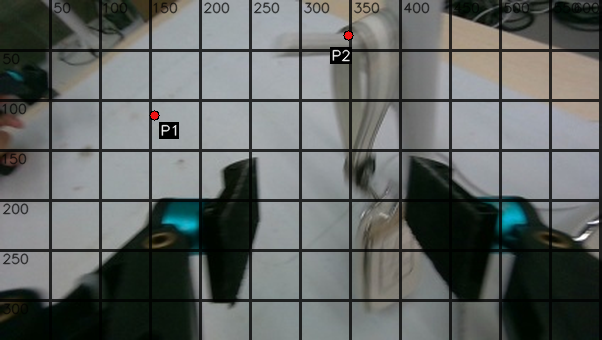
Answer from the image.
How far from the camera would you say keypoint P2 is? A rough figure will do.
About 107 mm from the camera.
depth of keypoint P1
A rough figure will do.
Its depth is about 379 mm.
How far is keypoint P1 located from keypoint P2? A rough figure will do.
About 337 mm, straight-line.
